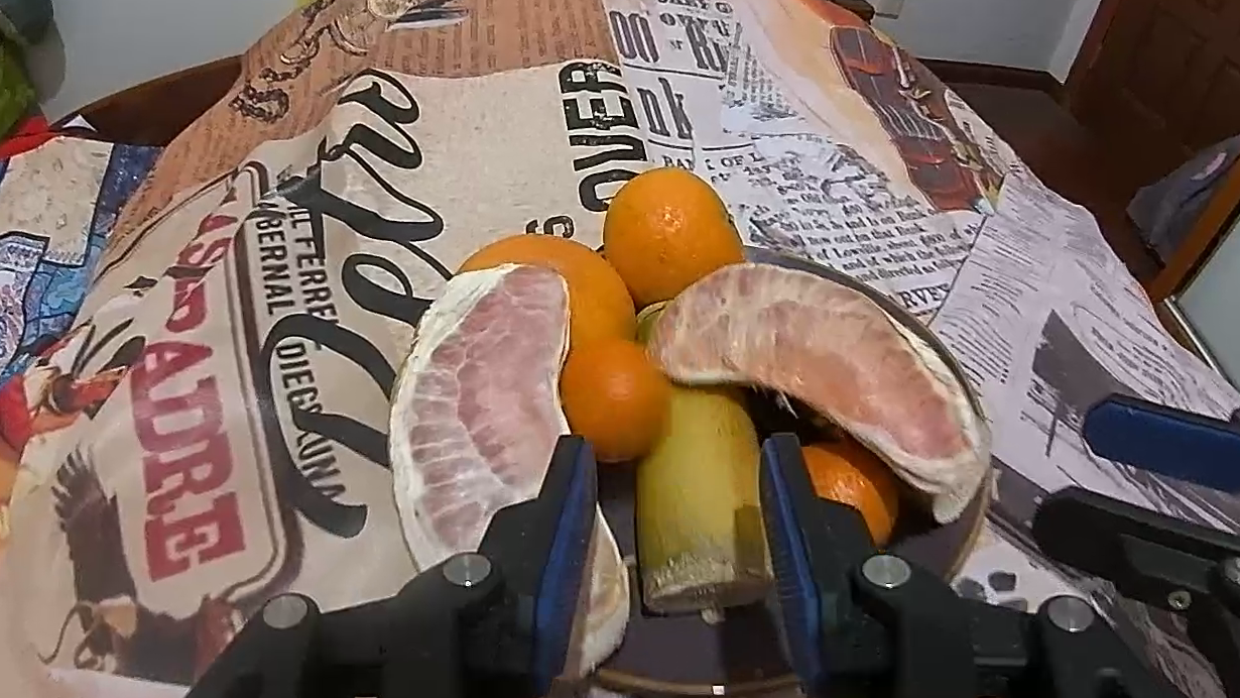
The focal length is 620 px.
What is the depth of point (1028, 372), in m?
0.245
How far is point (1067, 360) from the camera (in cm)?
25.9
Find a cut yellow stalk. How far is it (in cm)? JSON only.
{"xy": [699, 504], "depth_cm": 14.9}
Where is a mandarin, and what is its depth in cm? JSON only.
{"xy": [618, 398], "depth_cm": 16.2}
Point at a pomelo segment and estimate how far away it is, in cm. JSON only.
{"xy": [482, 414], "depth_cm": 14.9}
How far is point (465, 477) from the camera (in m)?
0.139
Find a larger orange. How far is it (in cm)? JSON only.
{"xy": [596, 292], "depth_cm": 19.9}
